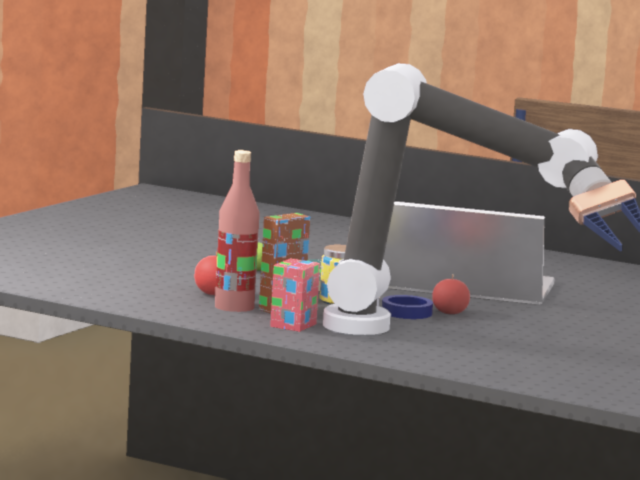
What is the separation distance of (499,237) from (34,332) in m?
2.56

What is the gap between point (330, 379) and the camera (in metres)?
5.56

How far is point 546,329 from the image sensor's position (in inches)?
177.59

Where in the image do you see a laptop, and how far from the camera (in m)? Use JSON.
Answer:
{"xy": [467, 252], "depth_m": 4.672}

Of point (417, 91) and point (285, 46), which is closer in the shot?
point (417, 91)

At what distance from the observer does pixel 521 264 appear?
4659 mm

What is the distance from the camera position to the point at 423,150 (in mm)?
5348

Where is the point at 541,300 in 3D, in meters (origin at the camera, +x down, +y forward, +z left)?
(0.120, 4.699, -0.439)

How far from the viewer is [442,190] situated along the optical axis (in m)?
5.34

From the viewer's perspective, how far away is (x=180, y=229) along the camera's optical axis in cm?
521.9

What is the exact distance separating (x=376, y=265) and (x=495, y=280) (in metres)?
0.40

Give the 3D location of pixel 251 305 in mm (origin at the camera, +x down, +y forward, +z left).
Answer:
(125, 4518, 130)

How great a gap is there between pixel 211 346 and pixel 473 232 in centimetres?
61.9

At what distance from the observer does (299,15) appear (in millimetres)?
7958

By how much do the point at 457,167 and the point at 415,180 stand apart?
11.1 cm

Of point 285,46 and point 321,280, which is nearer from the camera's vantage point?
point 321,280

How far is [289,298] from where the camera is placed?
4.38m

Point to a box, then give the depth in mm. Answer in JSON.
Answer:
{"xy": [295, 295], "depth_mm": 4369}

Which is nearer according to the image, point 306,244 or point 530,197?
point 306,244
